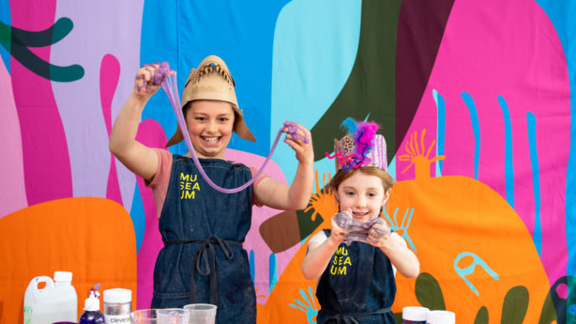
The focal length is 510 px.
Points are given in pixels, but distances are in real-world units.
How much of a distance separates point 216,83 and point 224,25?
3.16ft

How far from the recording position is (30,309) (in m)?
1.28

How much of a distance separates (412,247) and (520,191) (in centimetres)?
66

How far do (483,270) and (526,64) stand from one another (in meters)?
1.15

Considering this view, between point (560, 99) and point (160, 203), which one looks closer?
point (160, 203)

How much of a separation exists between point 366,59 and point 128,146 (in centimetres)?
154

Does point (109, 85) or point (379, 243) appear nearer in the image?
point (379, 243)

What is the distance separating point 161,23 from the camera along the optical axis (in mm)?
2836

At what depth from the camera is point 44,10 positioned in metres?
2.85

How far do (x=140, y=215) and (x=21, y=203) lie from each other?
26.1 inches

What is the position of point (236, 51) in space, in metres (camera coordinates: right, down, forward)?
(-0.28, -0.61, 2.84)

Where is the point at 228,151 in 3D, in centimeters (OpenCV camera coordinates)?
(-33, -6, 282)

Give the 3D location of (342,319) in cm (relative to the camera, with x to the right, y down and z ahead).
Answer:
(20, 58, 186)

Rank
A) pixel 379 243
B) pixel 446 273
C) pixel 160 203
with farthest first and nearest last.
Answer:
pixel 446 273
pixel 160 203
pixel 379 243

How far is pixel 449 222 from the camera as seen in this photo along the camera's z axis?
9.14 ft

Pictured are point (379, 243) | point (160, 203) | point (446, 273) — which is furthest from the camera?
point (446, 273)

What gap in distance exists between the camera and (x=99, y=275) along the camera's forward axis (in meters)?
2.77

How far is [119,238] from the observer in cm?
278

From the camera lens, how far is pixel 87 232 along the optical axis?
2783mm

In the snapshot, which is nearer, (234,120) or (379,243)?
(379,243)

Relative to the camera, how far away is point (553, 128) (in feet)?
9.18

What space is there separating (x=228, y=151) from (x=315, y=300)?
93 centimetres

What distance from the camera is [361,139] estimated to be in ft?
5.84
